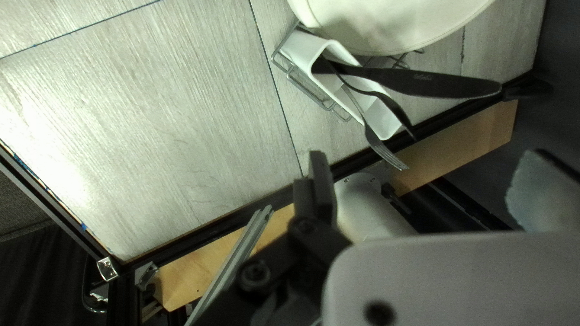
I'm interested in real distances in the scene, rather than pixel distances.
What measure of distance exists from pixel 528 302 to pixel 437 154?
60.6 cm

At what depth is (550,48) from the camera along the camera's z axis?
55.8 cm

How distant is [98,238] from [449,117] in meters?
0.586

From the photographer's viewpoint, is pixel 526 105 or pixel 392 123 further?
pixel 526 105

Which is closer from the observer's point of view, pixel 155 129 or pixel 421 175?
pixel 155 129

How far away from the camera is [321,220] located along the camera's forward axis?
112 millimetres

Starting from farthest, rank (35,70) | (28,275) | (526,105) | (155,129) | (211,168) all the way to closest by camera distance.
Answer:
(28,275)
(526,105)
(211,168)
(155,129)
(35,70)

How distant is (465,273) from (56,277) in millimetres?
1332

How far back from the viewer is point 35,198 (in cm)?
39.8

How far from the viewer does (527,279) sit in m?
0.073

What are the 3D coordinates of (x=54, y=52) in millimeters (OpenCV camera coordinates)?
(-233, -110, 328)

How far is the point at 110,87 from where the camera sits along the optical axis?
36.2 cm

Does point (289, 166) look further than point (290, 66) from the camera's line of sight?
Yes

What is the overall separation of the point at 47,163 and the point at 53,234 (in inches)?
44.18

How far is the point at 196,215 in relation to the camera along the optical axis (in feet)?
1.631

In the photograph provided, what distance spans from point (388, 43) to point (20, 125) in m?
0.416

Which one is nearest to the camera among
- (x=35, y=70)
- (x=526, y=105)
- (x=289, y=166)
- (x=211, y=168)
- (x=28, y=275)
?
(x=35, y=70)

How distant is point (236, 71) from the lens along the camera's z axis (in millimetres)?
403

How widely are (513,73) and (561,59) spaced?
0.221 feet

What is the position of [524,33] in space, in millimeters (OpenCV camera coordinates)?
(393, -213, 540)

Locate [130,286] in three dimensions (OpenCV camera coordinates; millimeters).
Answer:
(-222, 177, 464)

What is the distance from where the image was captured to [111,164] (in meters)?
0.408

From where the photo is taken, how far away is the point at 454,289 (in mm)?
71
